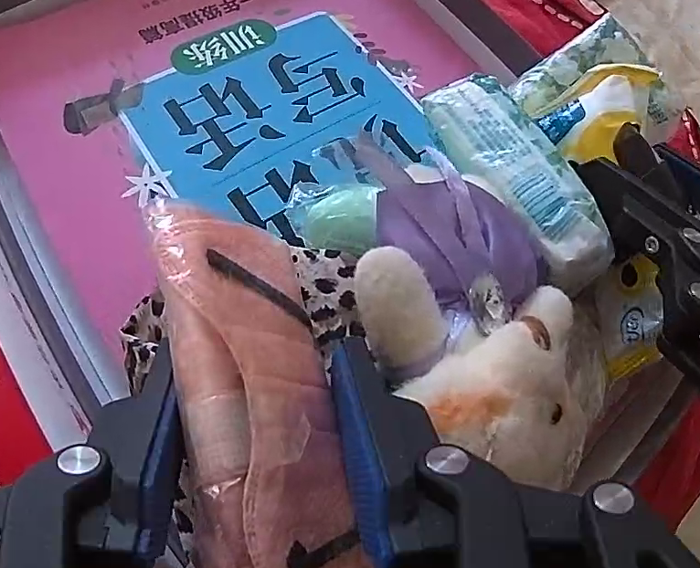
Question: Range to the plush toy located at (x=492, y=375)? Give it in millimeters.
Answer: Estimated at 113 millimeters.

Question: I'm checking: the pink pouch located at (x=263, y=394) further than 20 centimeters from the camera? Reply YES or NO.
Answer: NO

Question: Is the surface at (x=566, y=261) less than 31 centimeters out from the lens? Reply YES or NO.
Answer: YES

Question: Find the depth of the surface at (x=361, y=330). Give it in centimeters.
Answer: The depth is 13.2 centimeters.

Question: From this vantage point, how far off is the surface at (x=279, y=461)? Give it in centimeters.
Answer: Roughly 9.7 centimeters.

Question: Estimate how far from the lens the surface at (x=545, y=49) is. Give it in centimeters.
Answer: It's roughly 27.6 centimeters from the lens.

